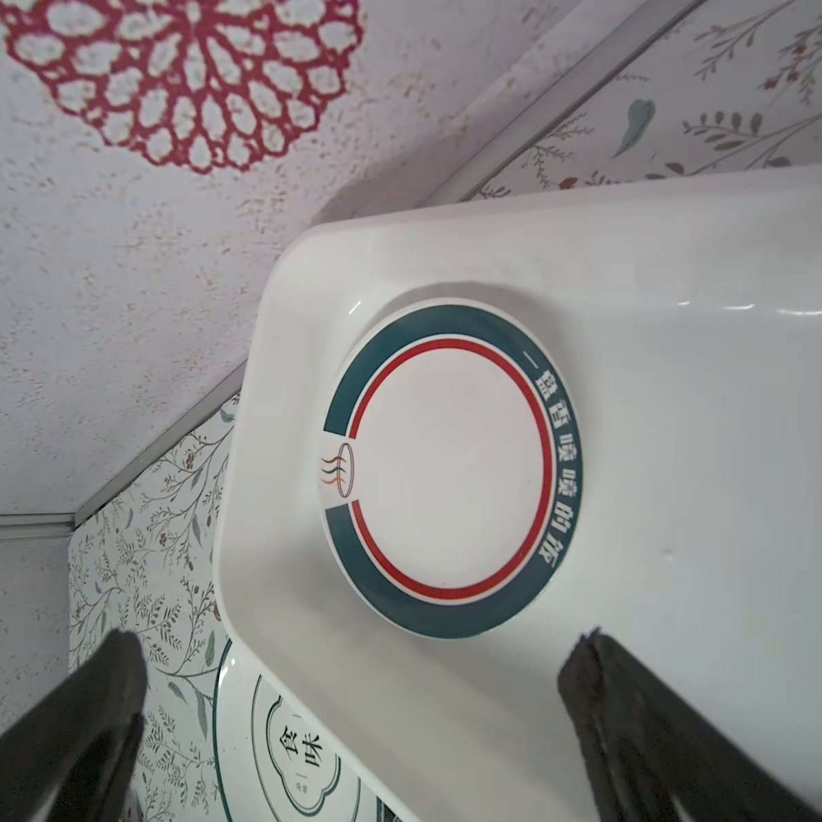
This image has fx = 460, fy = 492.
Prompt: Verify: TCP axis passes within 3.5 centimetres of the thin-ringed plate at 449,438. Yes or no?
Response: No.

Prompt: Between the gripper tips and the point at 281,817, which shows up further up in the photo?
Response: The gripper tips.

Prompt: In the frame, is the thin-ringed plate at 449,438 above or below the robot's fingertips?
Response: Above.

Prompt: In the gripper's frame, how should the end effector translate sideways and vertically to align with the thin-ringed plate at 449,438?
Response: Right by 4.9 centimetres, down by 5.4 centimetres.

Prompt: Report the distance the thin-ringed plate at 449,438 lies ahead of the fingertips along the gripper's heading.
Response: 17.9 centimetres.

